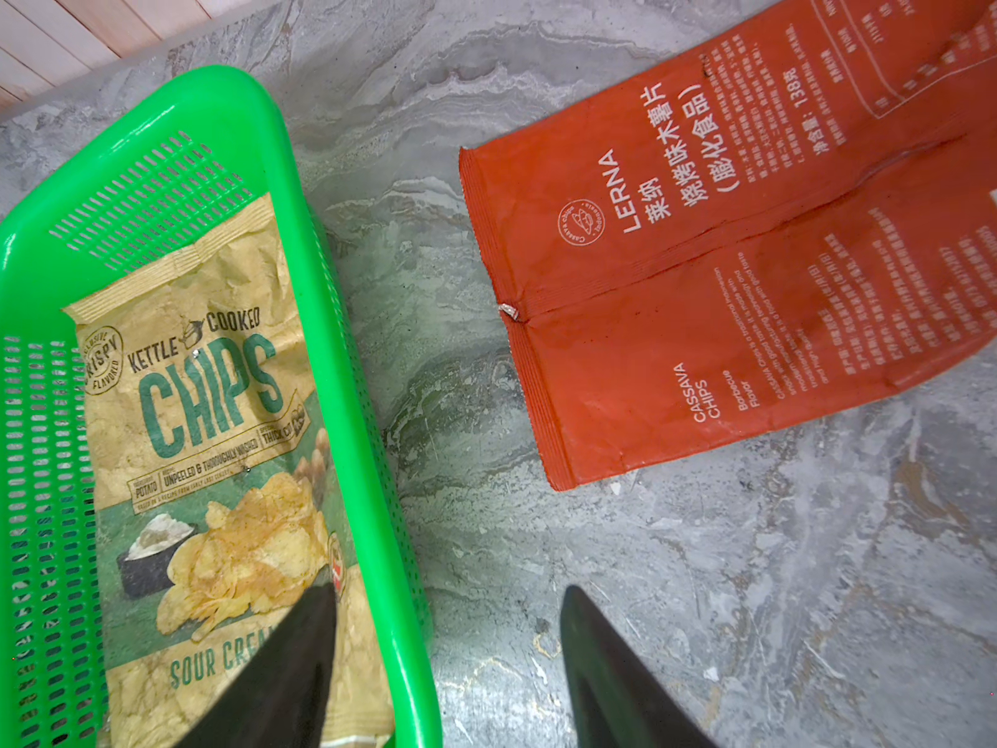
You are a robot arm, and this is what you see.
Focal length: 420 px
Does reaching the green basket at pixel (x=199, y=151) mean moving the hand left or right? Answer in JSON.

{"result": "left"}

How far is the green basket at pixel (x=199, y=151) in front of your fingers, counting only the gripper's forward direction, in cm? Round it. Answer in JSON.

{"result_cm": 22}

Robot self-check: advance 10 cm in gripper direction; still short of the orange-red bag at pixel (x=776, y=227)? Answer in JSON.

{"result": true}

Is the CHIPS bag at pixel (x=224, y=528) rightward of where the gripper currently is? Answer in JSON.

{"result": false}

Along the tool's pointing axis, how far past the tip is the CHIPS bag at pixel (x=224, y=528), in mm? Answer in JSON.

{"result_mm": 122}

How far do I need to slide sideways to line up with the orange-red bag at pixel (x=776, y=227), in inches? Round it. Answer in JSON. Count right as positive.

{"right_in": 6}

